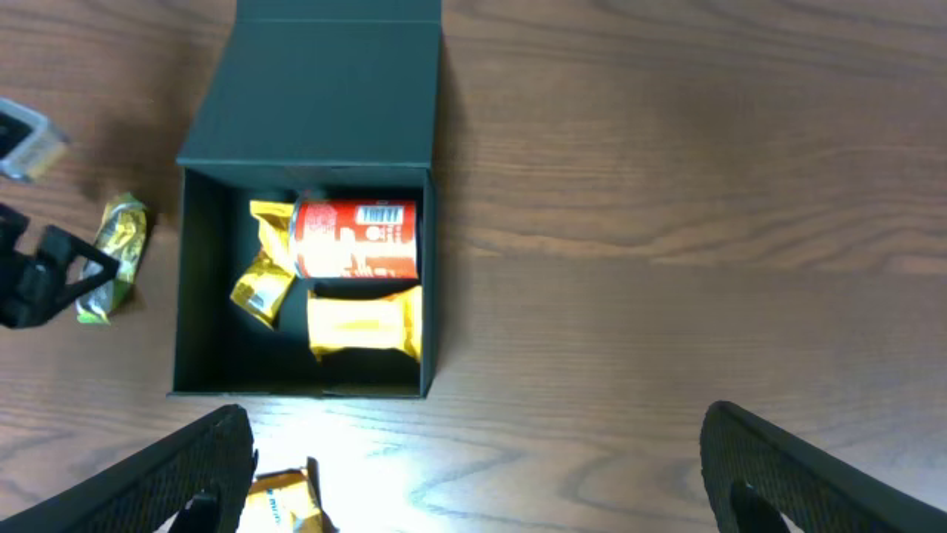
Q: What left/right and up/down correction puts the box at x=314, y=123 dead ahead of the jaws in m?
A: Left 0.130 metres / up 0.013 metres.
Q: Is the yellow snack packet at x=376, y=324 at a distance of less than 0.2 metres from the tips of the gripper fingers? (yes/no)
A: No.
